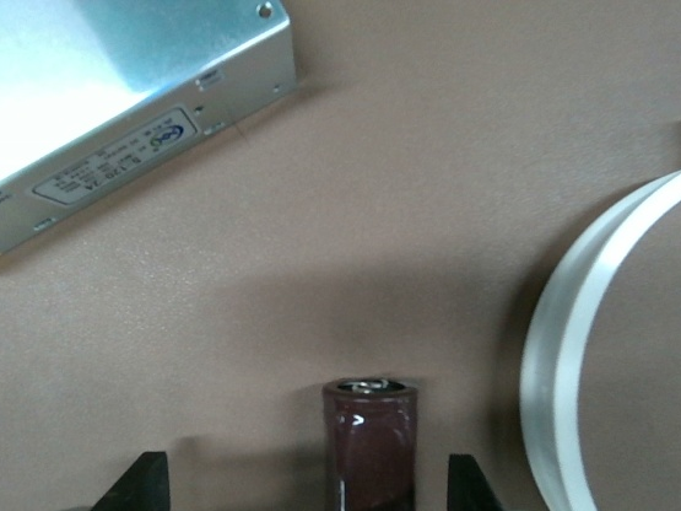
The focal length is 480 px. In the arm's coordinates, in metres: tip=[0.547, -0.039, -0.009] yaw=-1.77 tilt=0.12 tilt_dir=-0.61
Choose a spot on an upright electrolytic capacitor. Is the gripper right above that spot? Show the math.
Upright electrolytic capacitor: pixel (369, 480)
Spot straight below the gripper: (307, 480)
Gap right in the image ≈ 0.019 m
Gap up in the image ≈ 0.008 m
Image right, in the arm's axes = (cos(yaw), sin(yaw)) = (cos(-1.77), sin(-1.77)) = (-0.198, -0.980)
Image up, in the arm's axes = (-sin(yaw), cos(yaw)) = (0.980, -0.198)
Move = gap right · image right + gap up · image up = 0.019 · (-0.198, -0.980) + 0.008 · (0.980, -0.198) = (0.004, -0.020) m
Goal = tip + move = (0.547, -0.039) + (0.004, -0.020) = (0.551, -0.059) m
Distance to move = √(0.004² + (-0.020)²) = 0.02040 m
Lined up (within 0.02 m)? 0.02040 ≥ 0.02, so no
